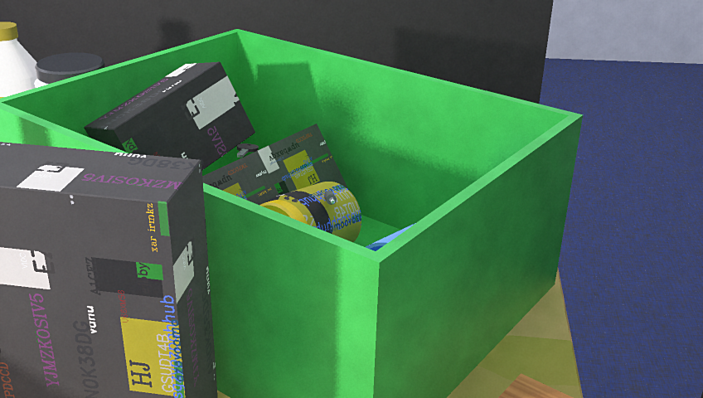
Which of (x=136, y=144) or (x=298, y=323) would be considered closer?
(x=298, y=323)

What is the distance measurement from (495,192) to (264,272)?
0.17 m

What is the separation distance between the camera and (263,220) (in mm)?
508

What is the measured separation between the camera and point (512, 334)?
683 millimetres

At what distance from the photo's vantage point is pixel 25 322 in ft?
1.61

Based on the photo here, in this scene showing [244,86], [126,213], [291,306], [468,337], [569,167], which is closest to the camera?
[126,213]

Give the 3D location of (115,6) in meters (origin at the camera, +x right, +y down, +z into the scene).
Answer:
(-0.333, -0.272, 1.132)

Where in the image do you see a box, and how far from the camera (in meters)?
(178, 117), 0.733 meters

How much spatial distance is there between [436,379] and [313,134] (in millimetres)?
316

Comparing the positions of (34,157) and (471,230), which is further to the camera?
(471,230)

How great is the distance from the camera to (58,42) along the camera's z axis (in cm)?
116.8

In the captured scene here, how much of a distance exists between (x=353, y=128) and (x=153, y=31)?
18.04 inches

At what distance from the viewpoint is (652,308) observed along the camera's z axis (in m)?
2.06

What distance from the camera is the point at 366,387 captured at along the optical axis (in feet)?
1.66

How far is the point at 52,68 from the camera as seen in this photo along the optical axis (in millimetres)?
827

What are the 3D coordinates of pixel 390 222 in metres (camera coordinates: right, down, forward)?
(0.041, 0.025, 0.838)

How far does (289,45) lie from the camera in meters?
0.83

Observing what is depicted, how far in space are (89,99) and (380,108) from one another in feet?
0.91
